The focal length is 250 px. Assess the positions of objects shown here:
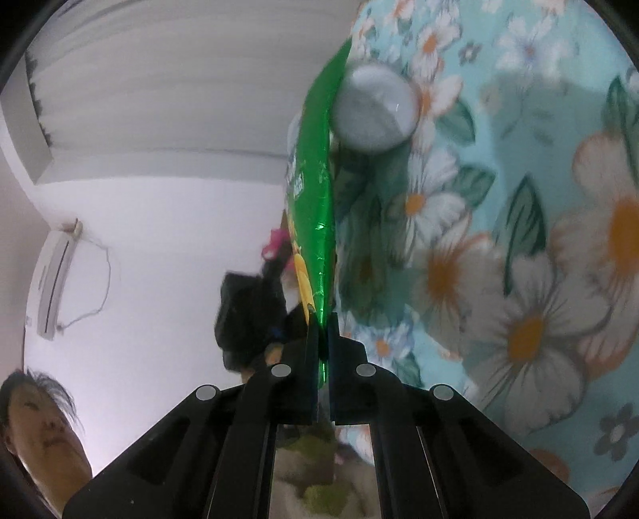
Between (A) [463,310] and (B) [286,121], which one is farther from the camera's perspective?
(B) [286,121]

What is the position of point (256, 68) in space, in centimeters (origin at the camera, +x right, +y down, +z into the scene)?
(-30.4, -85.0, 78.9)

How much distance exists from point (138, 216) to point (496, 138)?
4.801ft

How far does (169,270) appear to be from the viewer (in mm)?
1099

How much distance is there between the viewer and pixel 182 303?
109.7 centimetres

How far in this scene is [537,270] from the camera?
61 mm

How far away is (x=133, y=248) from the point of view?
1023mm

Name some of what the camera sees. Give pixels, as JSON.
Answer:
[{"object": "chip bag", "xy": [316, 192]}]

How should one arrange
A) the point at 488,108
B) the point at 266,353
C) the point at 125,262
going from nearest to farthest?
1. the point at 488,108
2. the point at 266,353
3. the point at 125,262

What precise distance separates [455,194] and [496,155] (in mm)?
31

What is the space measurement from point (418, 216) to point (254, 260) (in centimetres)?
124.4

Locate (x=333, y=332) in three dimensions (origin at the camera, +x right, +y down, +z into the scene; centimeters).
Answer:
(0.3, 3.0, 10.5)

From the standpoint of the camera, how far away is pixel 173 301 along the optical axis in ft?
3.546

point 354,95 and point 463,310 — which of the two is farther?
point 354,95

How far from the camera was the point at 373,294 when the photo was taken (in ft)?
0.622

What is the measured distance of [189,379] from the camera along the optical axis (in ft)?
3.379

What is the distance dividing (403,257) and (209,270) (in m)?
1.224

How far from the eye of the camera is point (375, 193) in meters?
0.188
